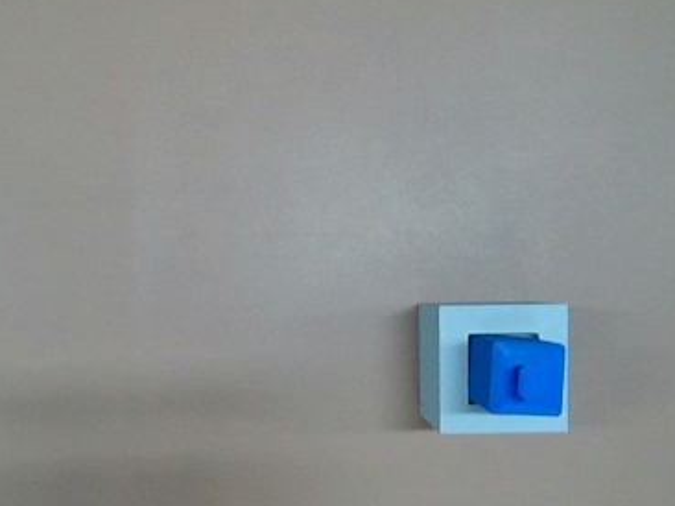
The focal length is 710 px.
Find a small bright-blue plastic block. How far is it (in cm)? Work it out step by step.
Location: (513, 370)
Edges: (469, 374), (563, 374)
Size in pixels = 563 - 469 = 94 px
Actual size ~ 6.1 cm
Distance = focal length * actual size / size in pixels = 710 * 6.1 / 94 = 46.1 cm
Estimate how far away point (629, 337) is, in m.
0.576
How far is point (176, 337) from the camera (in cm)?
57.7
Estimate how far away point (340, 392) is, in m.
0.578
